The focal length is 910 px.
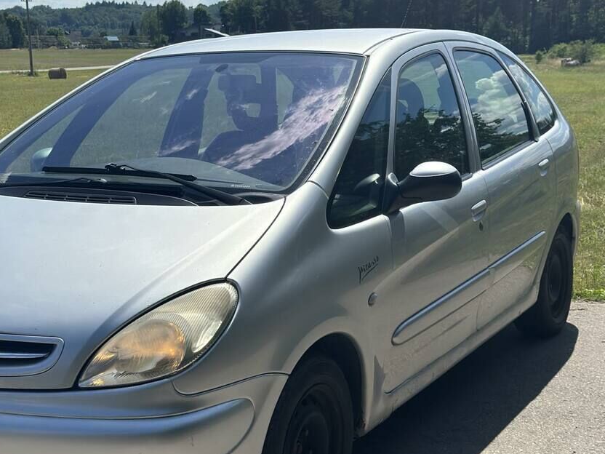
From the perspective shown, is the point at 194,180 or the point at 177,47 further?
the point at 177,47

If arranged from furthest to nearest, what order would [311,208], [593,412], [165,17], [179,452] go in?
[165,17]
[593,412]
[311,208]
[179,452]

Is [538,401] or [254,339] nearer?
[254,339]

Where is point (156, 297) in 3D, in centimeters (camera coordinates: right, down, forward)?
(-42, 20, 262)

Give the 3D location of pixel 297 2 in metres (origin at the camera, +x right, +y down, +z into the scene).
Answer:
(-0.08, -3.00, 12.18)

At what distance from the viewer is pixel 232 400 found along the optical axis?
258 cm

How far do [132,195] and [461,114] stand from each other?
1.71 metres

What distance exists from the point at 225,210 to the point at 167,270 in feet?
1.31

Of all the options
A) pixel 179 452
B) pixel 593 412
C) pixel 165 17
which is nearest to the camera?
pixel 179 452

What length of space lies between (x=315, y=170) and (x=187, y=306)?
0.81 m

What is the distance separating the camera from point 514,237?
4473 mm

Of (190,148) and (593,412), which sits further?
(593,412)

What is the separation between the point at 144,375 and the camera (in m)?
2.50

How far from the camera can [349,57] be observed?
3.77m

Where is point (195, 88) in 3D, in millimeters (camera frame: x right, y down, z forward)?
(-459, -596, 3901)

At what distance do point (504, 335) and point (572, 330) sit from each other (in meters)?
0.43

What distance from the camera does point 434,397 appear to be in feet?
14.9

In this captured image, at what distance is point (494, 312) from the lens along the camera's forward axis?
14.5ft

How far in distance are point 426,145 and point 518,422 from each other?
4.51ft

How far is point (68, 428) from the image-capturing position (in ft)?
7.94

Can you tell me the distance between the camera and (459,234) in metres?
3.85

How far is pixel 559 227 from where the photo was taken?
5.31 m

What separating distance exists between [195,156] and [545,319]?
2671 millimetres
